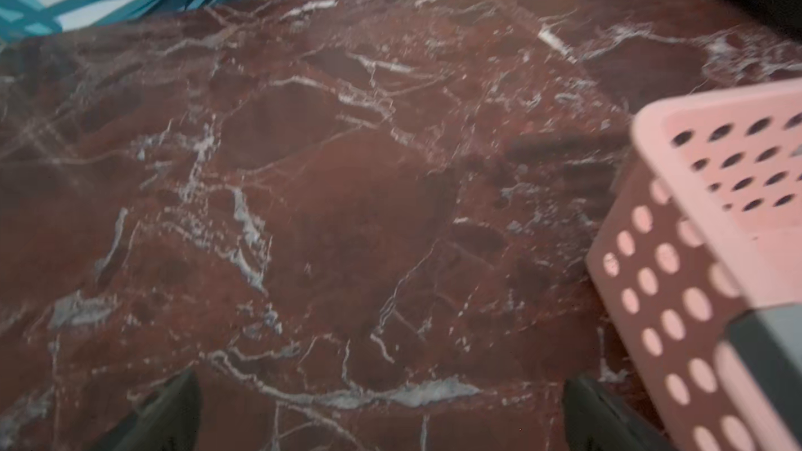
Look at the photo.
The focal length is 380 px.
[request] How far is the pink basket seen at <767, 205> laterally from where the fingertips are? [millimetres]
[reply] 176 millimetres to the right
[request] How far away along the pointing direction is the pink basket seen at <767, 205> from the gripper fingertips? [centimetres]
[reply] 8.4 centimetres
